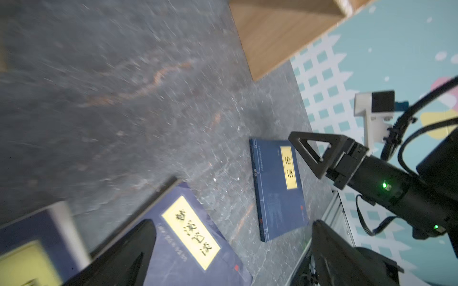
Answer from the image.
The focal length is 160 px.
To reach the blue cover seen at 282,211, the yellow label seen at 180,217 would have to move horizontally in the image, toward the right.
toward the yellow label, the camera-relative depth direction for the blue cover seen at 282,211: closer
